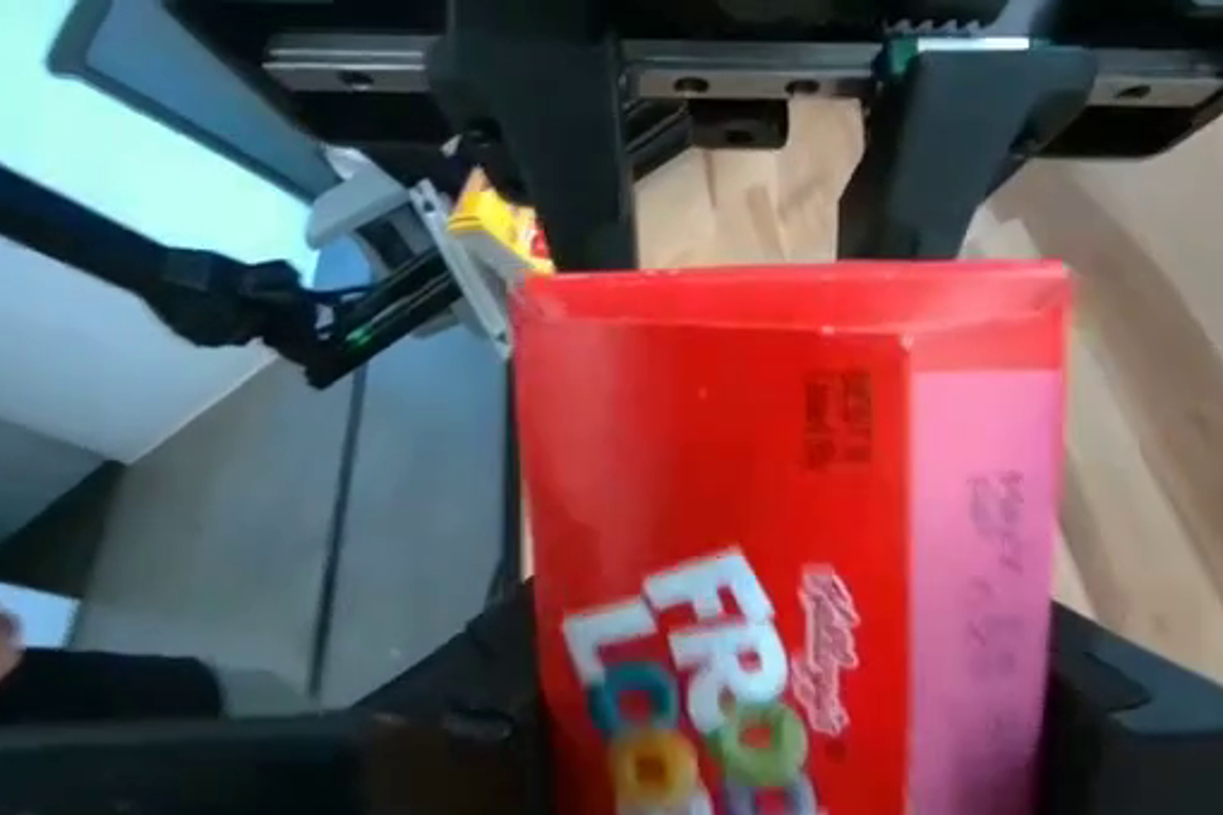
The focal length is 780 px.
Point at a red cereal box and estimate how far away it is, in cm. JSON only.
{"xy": [792, 418], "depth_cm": 6.4}
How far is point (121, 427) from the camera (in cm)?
327.4
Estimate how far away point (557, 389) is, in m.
0.070
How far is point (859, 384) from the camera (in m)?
0.062
